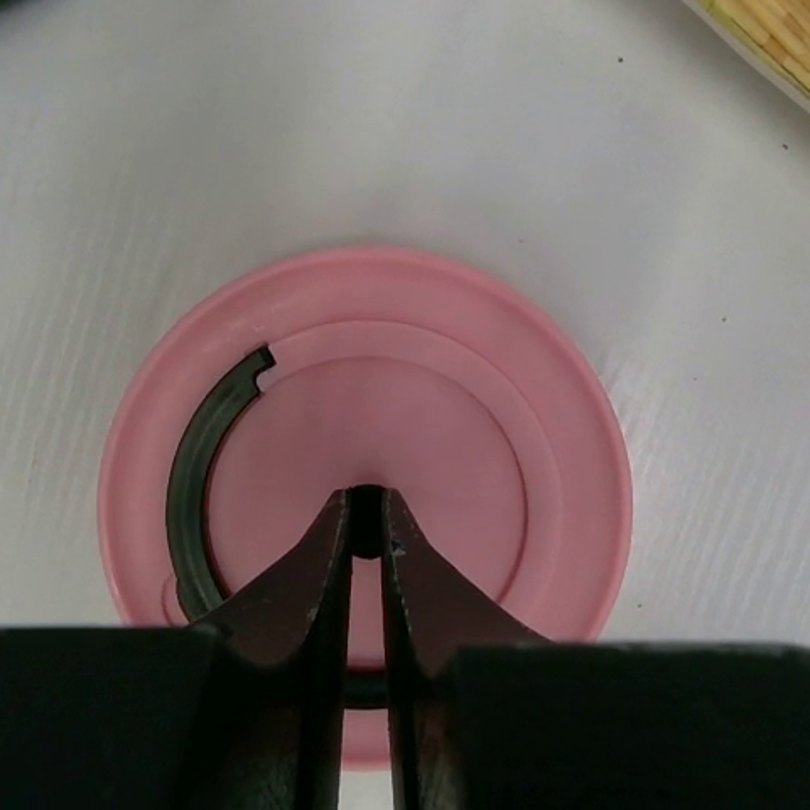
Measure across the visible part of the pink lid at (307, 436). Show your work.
True span ~ 12.5 cm
Edge pixels: (112, 430), (623, 448)
Span in the image = sqrt((623 - 112)**2 + (448 - 430)**2) = 511 px
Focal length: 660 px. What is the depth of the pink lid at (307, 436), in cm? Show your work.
Depth = focal length * true span / span in the image = 660 * 12.5 / 511 = 16.1 cm
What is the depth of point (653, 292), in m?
0.164
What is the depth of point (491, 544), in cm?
16.7
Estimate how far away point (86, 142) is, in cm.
16.0
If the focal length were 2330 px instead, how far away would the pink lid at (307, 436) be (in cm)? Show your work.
Depth = focal length * true span / span in the image = 2330 * 12.5 / 511 = 57.0 cm
